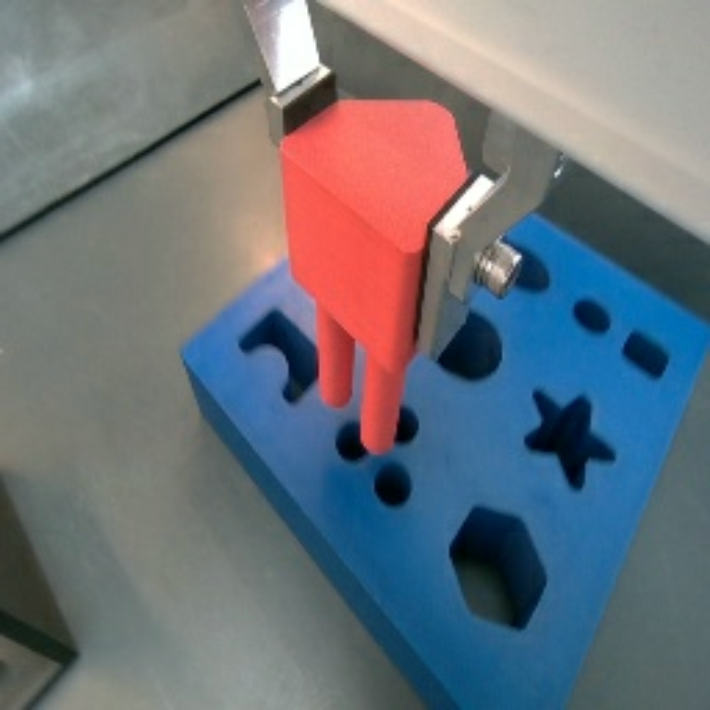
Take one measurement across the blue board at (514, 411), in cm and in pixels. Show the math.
Physical size ~ 24.1 cm
Endpoints: (319, 565), (659, 298)
Apparent size = sqrt((659 - 319)**2 + (565 - 298)**2) = 432 px
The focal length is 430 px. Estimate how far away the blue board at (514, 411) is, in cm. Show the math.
Depth = focal length * physical size / apparent size = 430 * 24.1 / 432 = 24.0 cm
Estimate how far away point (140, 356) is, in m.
0.311
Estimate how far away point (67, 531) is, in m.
0.252
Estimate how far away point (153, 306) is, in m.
0.333
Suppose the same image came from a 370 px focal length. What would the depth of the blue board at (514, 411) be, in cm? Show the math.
Depth = focal length * physical size / apparent size = 370 * 24.1 / 432 = 20.6 cm
